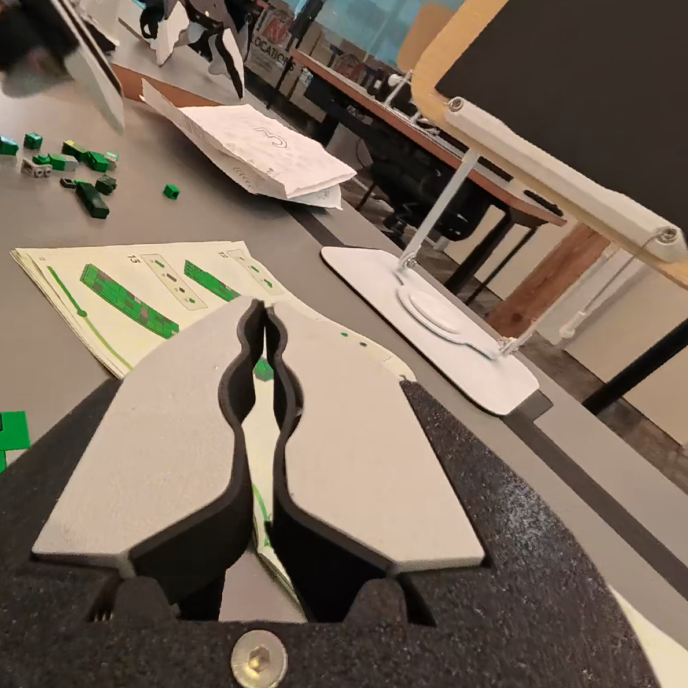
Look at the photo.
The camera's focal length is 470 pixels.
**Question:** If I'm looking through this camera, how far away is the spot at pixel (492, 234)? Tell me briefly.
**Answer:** The spot at pixel (492, 234) has a depth from the camera of 198.4 cm.

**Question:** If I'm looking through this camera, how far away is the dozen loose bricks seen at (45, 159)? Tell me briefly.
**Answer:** The dozen loose bricks seen at (45, 159) has a depth from the camera of 28.2 cm.

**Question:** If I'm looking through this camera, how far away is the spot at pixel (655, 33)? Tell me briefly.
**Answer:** The spot at pixel (655, 33) has a depth from the camera of 38.8 cm.

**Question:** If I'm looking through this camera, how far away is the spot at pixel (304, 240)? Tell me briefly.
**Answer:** The spot at pixel (304, 240) has a depth from the camera of 46.8 cm.

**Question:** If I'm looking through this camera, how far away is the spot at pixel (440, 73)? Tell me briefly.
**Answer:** The spot at pixel (440, 73) has a depth from the camera of 45.1 cm.

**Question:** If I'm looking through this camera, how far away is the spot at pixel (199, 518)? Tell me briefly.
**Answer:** The spot at pixel (199, 518) has a depth from the camera of 6.5 cm.

